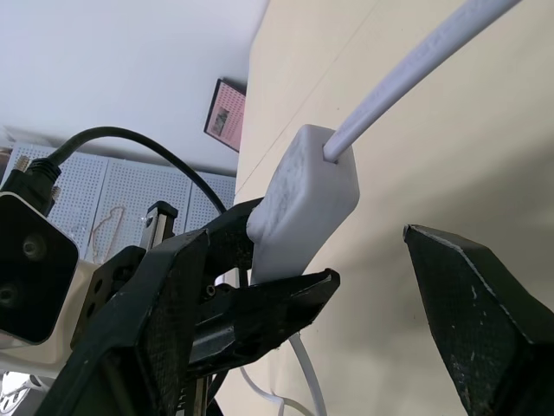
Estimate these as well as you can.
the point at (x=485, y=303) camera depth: 0.065 meters
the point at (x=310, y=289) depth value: 0.110 meters
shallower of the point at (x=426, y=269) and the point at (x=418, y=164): The point at (x=426, y=269)
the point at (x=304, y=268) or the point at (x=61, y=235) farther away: The point at (x=61, y=235)
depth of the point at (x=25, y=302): 0.116 meters
